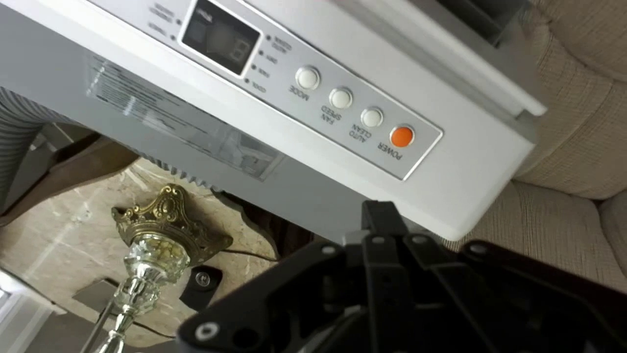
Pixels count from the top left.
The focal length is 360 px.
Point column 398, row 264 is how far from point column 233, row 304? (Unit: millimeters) distance from point column 233, row 304 to point column 398, row 264 is roughly 48 mm
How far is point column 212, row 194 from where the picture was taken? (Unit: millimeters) The camera's distance to point column 212, row 194 comes out to 657 mm.
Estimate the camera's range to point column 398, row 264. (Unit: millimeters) Point column 398, row 264 has a depth from the camera of 105 mm.
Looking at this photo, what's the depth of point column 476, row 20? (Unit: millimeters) The camera sees point column 476, row 20 at a depth of 272 mm.
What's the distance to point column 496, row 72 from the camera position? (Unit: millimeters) The distance from the camera to point column 496, row 72 is 240 mm.
